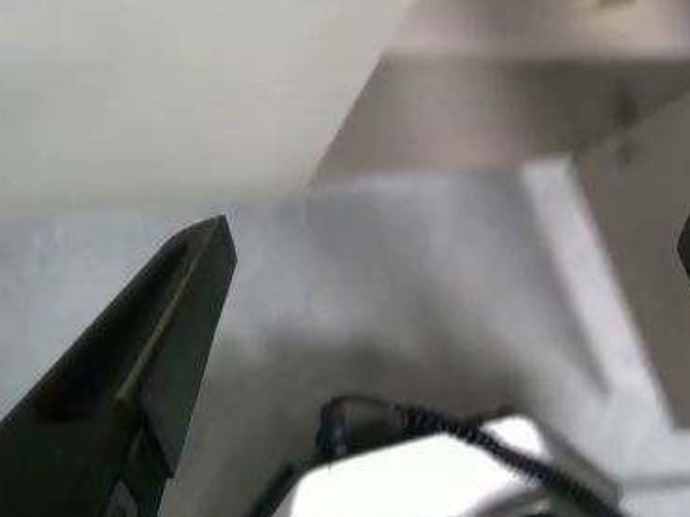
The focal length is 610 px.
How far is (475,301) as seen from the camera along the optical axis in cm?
85.1

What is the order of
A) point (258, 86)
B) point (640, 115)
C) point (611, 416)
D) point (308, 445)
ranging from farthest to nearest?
point (611, 416), point (308, 445), point (640, 115), point (258, 86)

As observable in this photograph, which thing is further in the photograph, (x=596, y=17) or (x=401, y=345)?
(x=401, y=345)

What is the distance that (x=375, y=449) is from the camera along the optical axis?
55.2 cm

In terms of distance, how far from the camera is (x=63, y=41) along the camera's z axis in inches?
12.50

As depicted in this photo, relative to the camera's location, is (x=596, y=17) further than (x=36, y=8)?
Yes

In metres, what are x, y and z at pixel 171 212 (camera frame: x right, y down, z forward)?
(-0.208, -0.056, 0.765)

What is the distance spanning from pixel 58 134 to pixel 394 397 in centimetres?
53.1

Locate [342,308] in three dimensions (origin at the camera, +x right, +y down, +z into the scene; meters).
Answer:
(0.000, 0.068, 0.805)

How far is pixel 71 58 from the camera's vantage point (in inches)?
13.21

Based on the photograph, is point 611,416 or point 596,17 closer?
point 596,17

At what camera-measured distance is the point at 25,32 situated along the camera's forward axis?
306mm

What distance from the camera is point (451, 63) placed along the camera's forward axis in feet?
1.521

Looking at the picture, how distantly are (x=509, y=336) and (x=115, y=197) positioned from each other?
554 mm

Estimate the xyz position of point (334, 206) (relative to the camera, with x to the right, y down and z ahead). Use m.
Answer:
(-0.010, -0.069, 0.820)

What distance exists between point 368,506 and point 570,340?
18.90 inches

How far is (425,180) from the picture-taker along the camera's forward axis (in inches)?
33.76

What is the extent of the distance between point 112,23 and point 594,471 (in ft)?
1.918

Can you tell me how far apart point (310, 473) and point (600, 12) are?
468 millimetres

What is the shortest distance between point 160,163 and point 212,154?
4.2cm

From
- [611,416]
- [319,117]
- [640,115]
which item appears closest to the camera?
[319,117]

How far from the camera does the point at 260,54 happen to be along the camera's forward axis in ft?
1.186

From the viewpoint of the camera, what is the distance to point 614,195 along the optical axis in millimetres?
718
